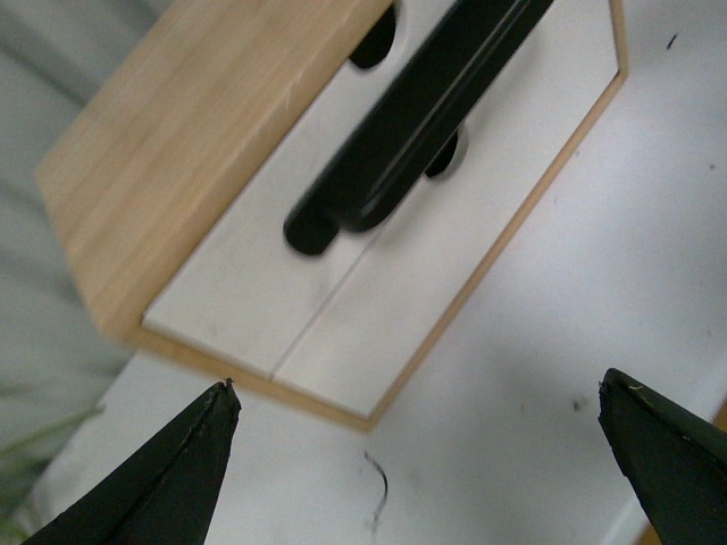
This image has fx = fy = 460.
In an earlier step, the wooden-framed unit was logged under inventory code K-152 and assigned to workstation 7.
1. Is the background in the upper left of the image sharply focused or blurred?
The background in the upper left of the image is blurred.
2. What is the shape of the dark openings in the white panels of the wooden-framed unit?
The dark openings appear to be round.
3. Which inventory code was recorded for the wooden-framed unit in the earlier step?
The inventory code recorded for the wooden-framed unit was K-152.
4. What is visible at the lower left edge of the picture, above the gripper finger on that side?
Green plant leaves
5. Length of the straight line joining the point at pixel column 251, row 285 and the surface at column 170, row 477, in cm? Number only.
13.5
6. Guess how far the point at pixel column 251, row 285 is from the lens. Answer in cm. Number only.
20.4
